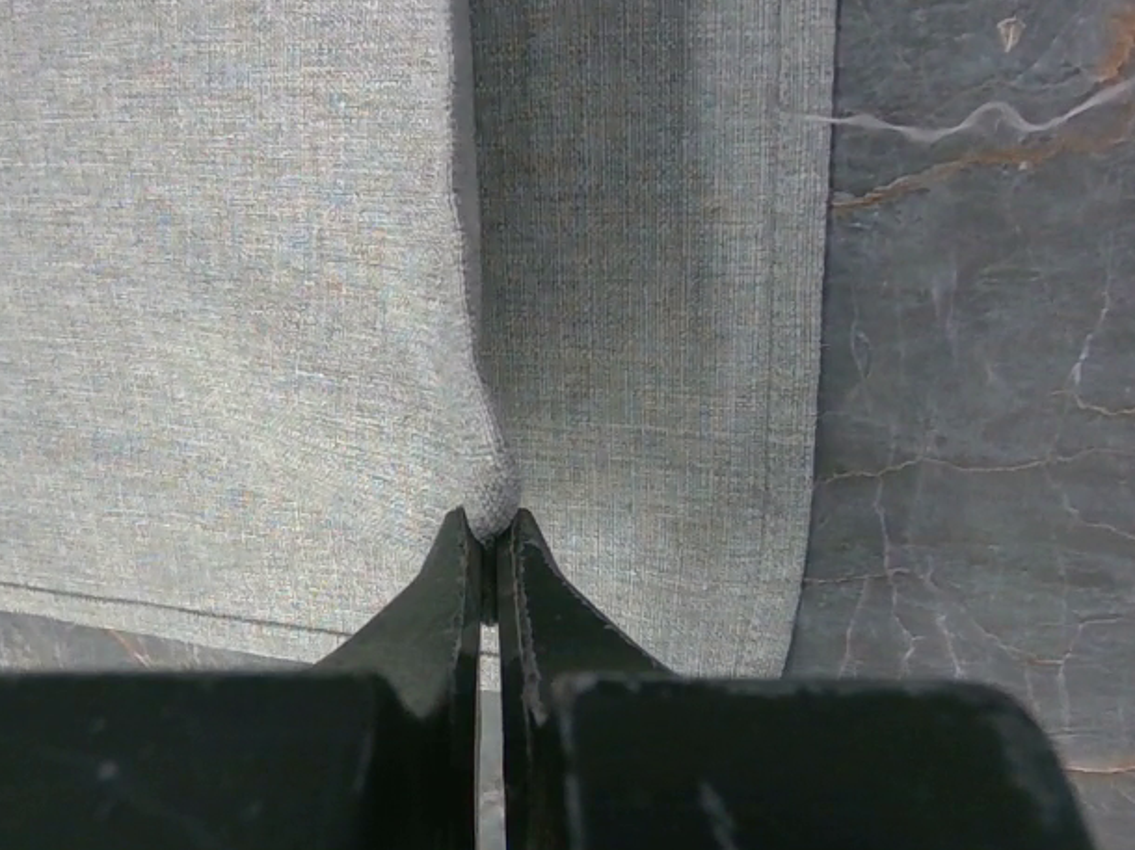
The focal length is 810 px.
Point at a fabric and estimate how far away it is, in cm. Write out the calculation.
Position in the image: (652, 92)
Opposite edges: (482, 330), (817, 330)
Span in pixels = 817 − 482 = 335 px
Real span ≈ 7.0 cm
Distance = focal length × real span / span in pixels = 810 × 7.0 / 335 = 16.9 cm
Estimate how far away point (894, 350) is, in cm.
15.6
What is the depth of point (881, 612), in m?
0.17
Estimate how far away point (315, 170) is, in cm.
18.1
